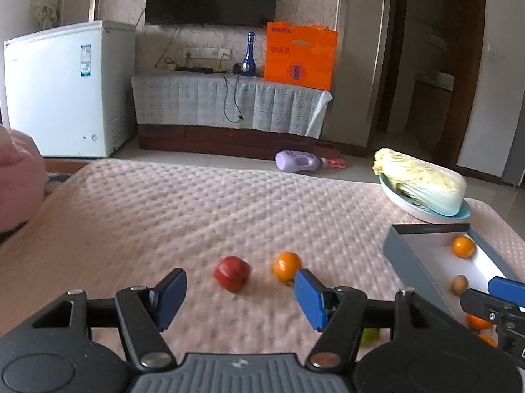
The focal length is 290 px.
**Question:** To put the small brown round fruit located at 461,283 dead centre, is aiming the camera a bit more to the right the correct fix?
**Answer:** yes

**Question:** Does a push to the left in the image carry the reddish fruit located at 232,272 toward or away from the small brown round fruit located at 461,283?
**Answer:** away from

